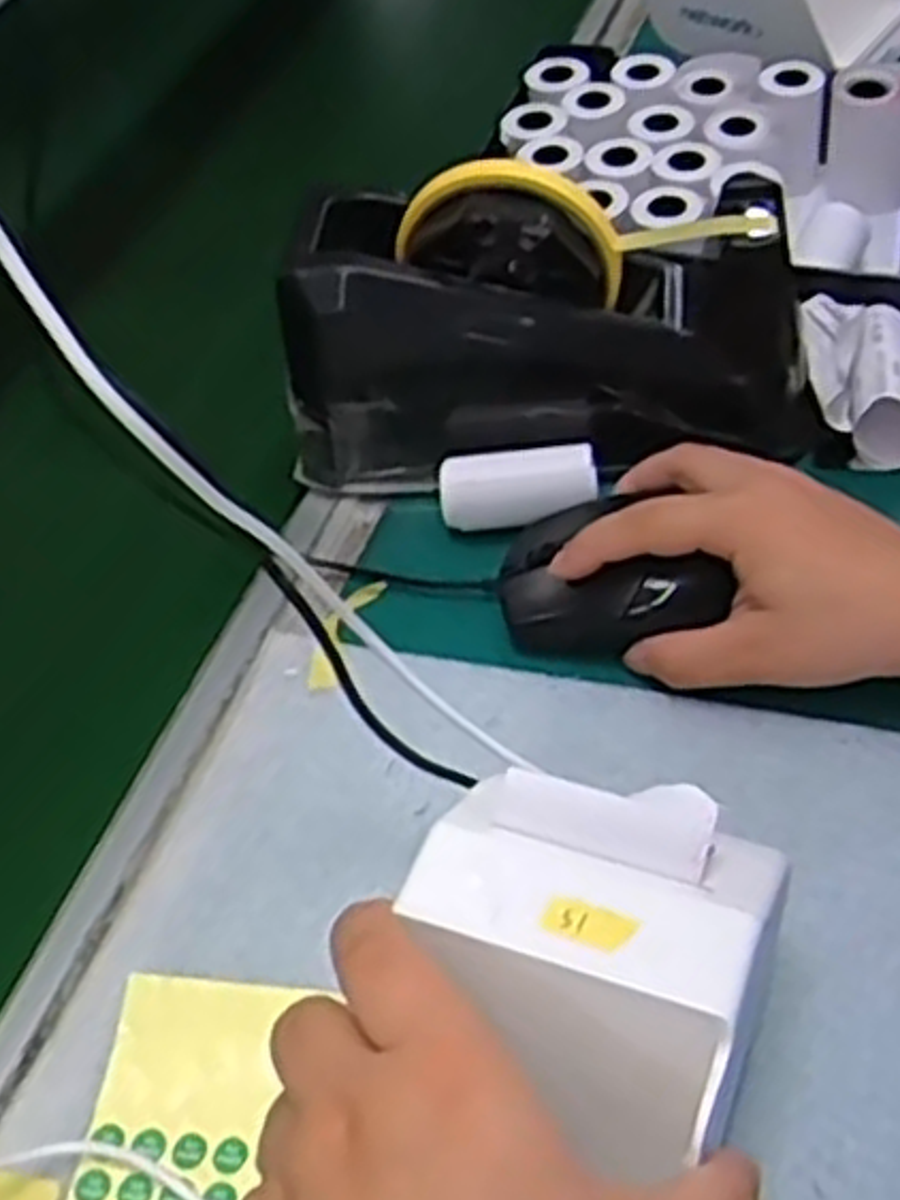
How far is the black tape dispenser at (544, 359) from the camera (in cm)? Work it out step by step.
Edges: (285, 352), (796, 307)
Actual size ≈ 20.3 cm
Size in the image = √((796 − 285)² + (352 − 307)²) = 513 px
Focal length ≈ 1280 px
Distance = focal length × actual size / size in the image = 1280 × 20.3 / 513 = 50.7 cm
